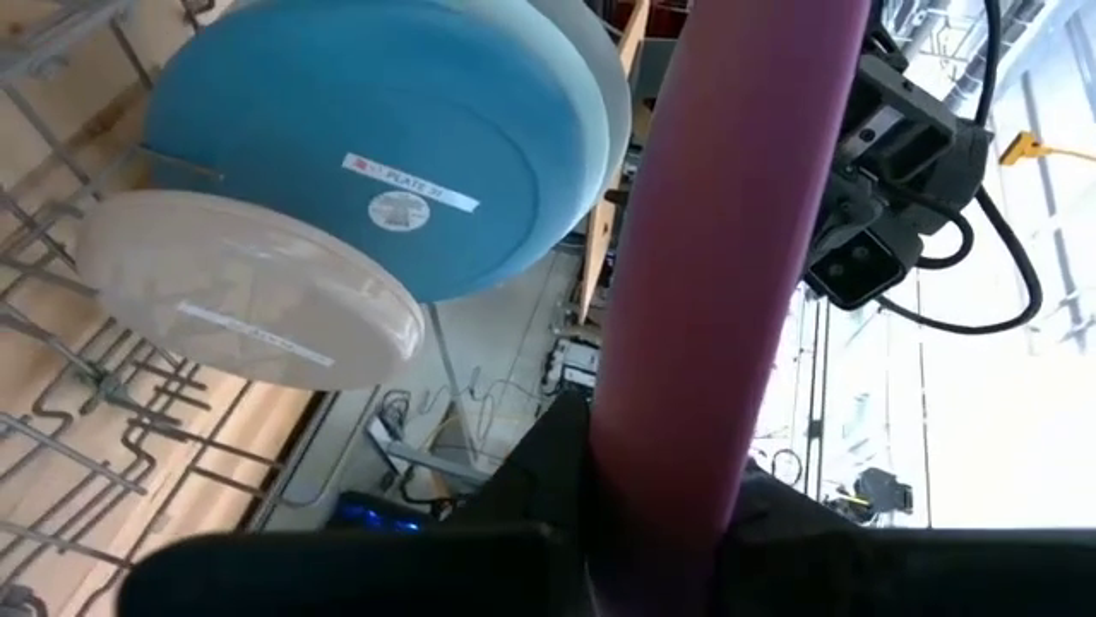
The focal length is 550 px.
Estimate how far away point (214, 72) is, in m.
0.260
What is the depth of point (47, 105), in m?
0.285
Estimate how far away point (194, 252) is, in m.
0.261
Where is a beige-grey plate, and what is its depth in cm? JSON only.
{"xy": [245, 292], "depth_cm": 28.7}
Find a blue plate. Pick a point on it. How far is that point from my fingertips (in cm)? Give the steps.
Where the fingertips would meet: pixel (604, 405), depth ≈ 10.9 cm
Blue plate: pixel (398, 120), depth ≈ 29.2 cm
Forward = object depth − fingertip depth = 29.2 − 10.9 = 18.3 cm
Right of the fingertips ≈ -9.2 cm
Down from the fingertips ≈ -12.0 cm
Total distance = √(forward² + right² + down²) = √(18.3² + (-9.2)² + (-12.0)²) = 23.7 cm
